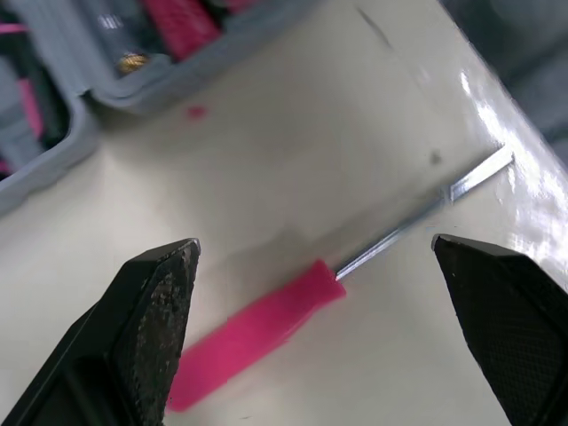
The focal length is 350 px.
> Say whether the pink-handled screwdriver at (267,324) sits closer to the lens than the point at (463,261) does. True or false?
false
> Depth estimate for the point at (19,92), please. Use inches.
about 6 in
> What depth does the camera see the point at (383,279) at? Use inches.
about 6 in
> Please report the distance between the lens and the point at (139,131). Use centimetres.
about 16 cm
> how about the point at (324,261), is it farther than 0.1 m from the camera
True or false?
true
